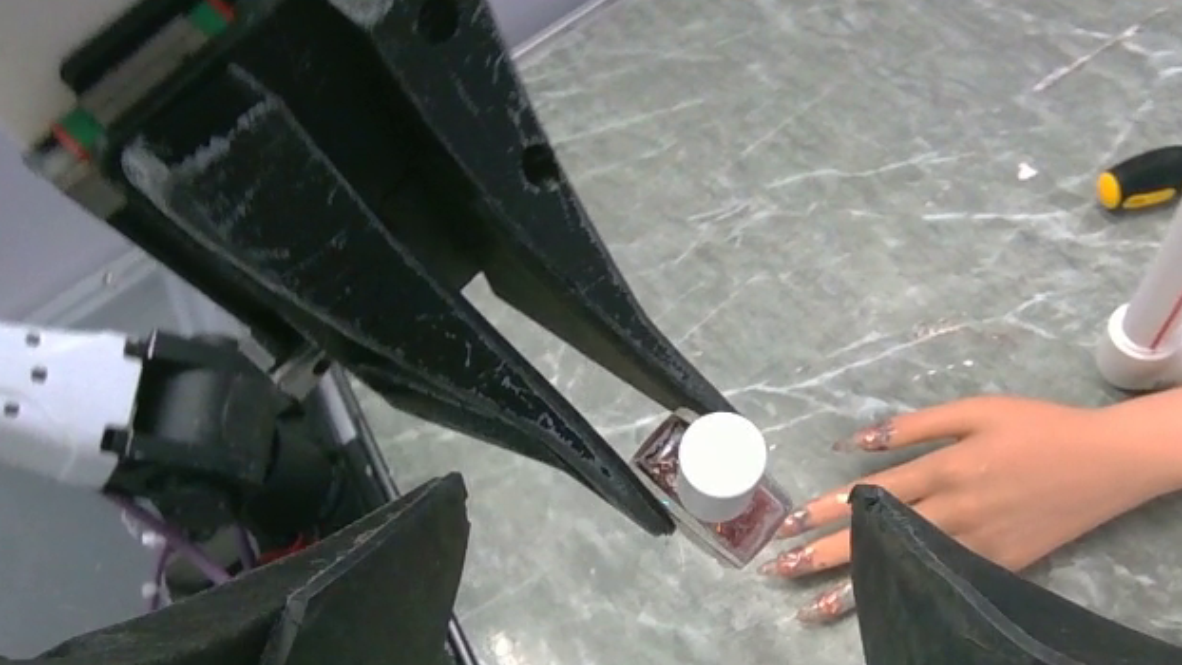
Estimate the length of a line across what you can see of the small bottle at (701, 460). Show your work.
Real size ≈ 3.6 cm
Endpoints: (662, 422), (774, 533)
Apparent size = √((774 − 662)² + (533 − 422)²) = 158 px
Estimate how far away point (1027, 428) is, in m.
0.397
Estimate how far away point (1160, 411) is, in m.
0.381
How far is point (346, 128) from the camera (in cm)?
13.9
